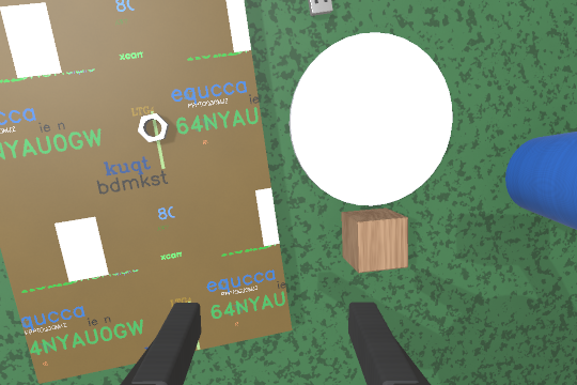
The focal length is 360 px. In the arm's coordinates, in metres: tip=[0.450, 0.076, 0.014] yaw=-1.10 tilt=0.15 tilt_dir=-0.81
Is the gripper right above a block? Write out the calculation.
Block: pixel (375, 240)
Spot straight below the gripper: (251, 237)
Error right in the picture ≈ 0.068 m
Error up in the picture ≈ -0.001 m
Picture right, in the arm's axes = (cos(yaw), sin(yaw)) = (cos(-1.10), sin(-1.10)) = (0.454, -0.891)
Picture up, in the arm's axes = (-sin(yaw), cos(yaw)) = (0.891, 0.454)
Move = error right · picture right + error up · picture up = 0.068 · (0.454, -0.891) + (-0.001) · (0.891, 0.454) = (0.030, -0.061) m
Goal = tip + move = (0.450, 0.076) + (0.030, -0.061) = (0.480, 0.015) m
Length of the move = √(0.030² + (-0.061)²) = 0.068 m
Lined up (within 0.02 m)? 0.068 ≥ 0.02, so no
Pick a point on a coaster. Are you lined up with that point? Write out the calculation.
Coaster: pixel (371, 119)
Spot straight below the gripper: (251, 237)
Error right in the picture ≈ 0.074 m
Error up in the picture ≈ 0.066 m
Picture right, in the arm's axes = (cos(yaw), sin(yaw)) = (cos(-1.10), sin(-1.10)) = (0.454, -0.891)
Picture up, in the arm's axes = (-sin(yaw), cos(yaw)) = (0.891, 0.454)
Move = error right · picture right + error up · picture up = 0.074 · (0.454, -0.891) + 0.066 · (0.891, 0.454) = (0.092, -0.036) m
Goal = tip + move = (0.450, 0.076) + (0.092, -0.036) = (0.542, 0.040) m
Length of the move = √(0.092² + (-0.036)²) = 0.099 m
Lined up (within 0.02 m)? 0.099 ≥ 0.02, so no
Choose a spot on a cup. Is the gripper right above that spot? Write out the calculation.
Cup: pixel (568, 180)
Spot straight below the gripper: (251, 237)
Error right in the picture ≈ 0.163 m
Error up in the picture ≈ 0.032 m
Picture right, in the arm's axes = (cos(yaw), sin(yaw)) = (cos(-1.10), sin(-1.10)) = (0.454, -0.891)
Picture up, in the arm's axes = (-sin(yaw), cos(yaw)) = (0.891, 0.454)
Move = error right · picture right + error up · picture up = 0.163 · (0.454, -0.891) + 0.032 · (0.891, 0.454) = (0.103, -0.131) m
Goal = tip + move = (0.450, 0.076) + (0.103, -0.131) = (0.553, -0.055) m
Length of the move = √(0.103² + (-0.131)²) = 0.167 m
Lined up (within 0.02 m)? 0.167 ≥ 0.02, so no
